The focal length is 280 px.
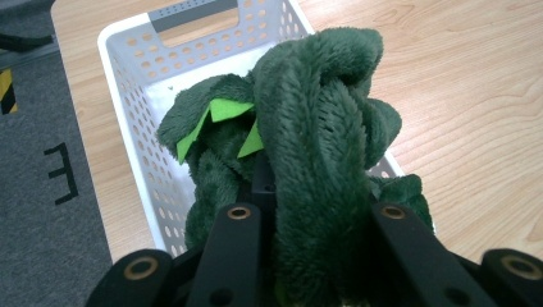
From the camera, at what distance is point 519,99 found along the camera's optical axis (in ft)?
1.003

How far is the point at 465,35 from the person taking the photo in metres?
0.334

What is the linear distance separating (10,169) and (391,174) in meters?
1.144

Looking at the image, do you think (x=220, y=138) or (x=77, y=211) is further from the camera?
(x=77, y=211)

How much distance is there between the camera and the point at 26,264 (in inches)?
31.13

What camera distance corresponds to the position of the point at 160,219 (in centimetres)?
18.8

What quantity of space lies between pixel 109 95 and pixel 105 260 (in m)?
0.697

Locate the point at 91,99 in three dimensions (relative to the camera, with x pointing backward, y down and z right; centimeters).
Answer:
(-29.6, -5.9, -19.3)

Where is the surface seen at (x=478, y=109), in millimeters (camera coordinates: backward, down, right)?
(-300, -48, 225)

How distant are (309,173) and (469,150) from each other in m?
0.289

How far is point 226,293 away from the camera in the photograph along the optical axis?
5.0 cm

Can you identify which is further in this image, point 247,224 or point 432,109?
point 432,109

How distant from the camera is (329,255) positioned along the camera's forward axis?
0.071 meters

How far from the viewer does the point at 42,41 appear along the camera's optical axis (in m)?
1.004

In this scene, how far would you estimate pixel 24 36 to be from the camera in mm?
1034

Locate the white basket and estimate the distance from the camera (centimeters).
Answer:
(129, 77), 26.1 centimeters

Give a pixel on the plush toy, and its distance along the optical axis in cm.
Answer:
[320,128], 7.4 cm

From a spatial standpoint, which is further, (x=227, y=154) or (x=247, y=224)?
(x=227, y=154)

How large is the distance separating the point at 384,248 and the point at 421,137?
261mm
